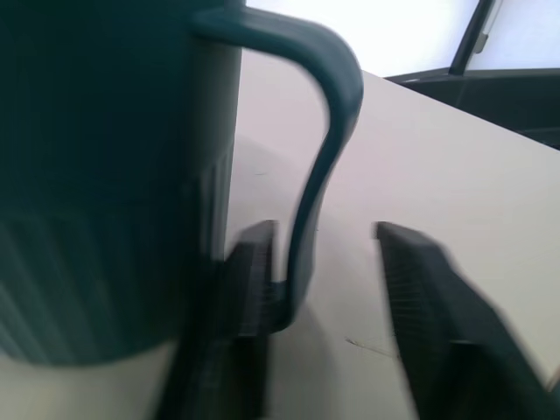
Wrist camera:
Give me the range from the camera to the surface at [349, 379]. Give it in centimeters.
8.9
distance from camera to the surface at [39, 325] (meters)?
0.083
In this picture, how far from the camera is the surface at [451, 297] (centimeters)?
6.5
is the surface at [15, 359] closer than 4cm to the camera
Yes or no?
no
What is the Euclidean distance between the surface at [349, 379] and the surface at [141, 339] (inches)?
2.2
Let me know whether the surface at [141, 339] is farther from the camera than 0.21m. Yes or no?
no
